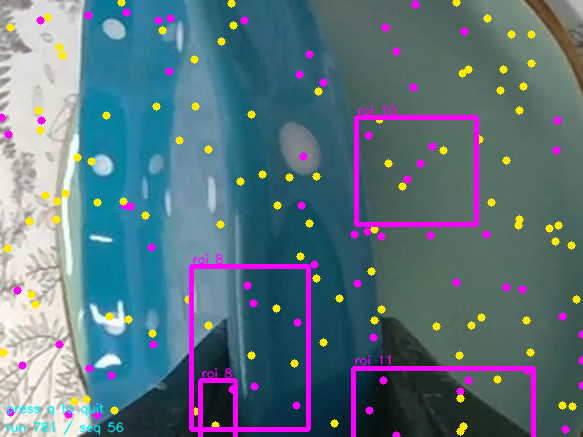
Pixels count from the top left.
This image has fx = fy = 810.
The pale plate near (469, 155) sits 208 millimeters from the camera.
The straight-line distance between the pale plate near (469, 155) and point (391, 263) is 35 millimeters.
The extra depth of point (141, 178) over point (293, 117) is 100 millimeters.
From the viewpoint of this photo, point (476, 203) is 207 millimeters away.
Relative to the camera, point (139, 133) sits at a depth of 221 millimeters.
